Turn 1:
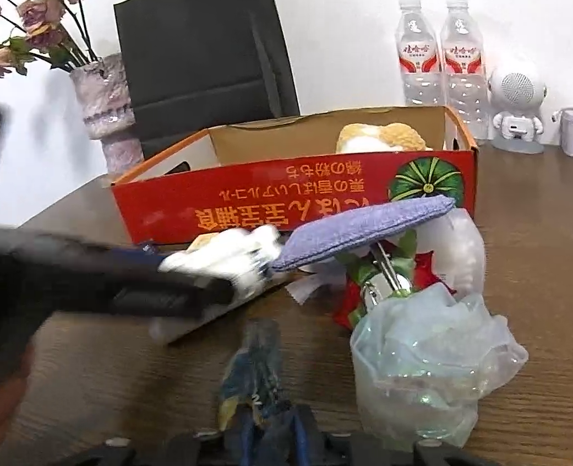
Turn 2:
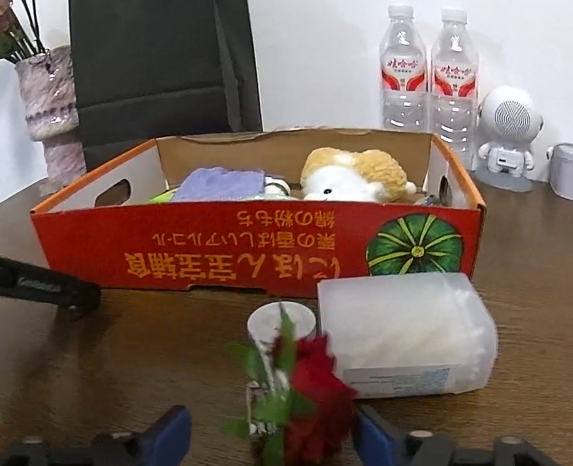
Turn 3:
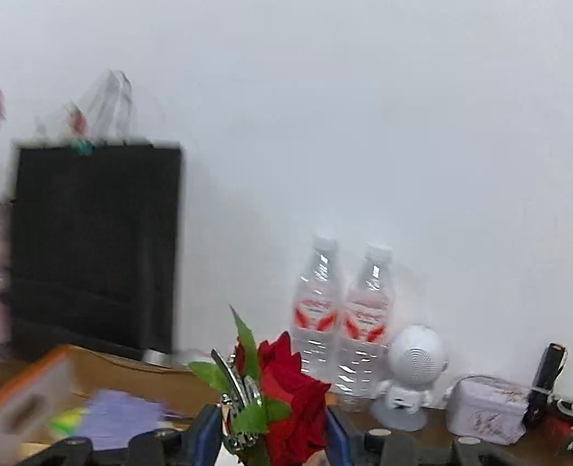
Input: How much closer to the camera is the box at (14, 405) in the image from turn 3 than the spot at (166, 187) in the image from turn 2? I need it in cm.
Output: 17.7
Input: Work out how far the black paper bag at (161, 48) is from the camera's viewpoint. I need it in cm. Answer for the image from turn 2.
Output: 47.4
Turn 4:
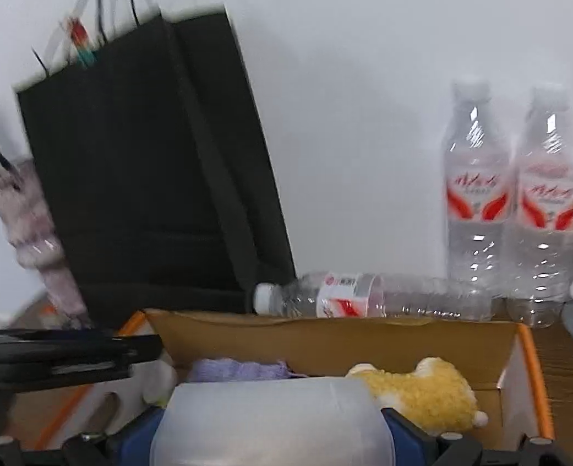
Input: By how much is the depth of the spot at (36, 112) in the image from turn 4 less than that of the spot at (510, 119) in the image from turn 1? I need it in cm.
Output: 12.8
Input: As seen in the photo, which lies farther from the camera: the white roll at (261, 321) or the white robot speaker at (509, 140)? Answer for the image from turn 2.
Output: white robot speaker
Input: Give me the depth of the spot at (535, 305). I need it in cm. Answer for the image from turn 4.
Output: 34.2
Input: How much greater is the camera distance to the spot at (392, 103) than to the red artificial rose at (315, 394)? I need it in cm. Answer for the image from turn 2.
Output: 37.5
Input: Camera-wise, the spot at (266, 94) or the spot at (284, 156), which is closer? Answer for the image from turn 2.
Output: spot at (284, 156)
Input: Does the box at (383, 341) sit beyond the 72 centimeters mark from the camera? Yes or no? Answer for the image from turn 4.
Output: No.
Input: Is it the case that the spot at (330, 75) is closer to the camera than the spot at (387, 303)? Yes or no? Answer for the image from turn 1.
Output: No.
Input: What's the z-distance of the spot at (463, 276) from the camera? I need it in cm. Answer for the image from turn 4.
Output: 36.7
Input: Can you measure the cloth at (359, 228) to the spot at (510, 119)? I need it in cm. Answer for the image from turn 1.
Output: 45.0
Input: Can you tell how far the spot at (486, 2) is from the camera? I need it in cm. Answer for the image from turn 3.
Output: 46.4
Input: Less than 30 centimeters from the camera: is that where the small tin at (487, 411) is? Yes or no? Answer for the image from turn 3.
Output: No.
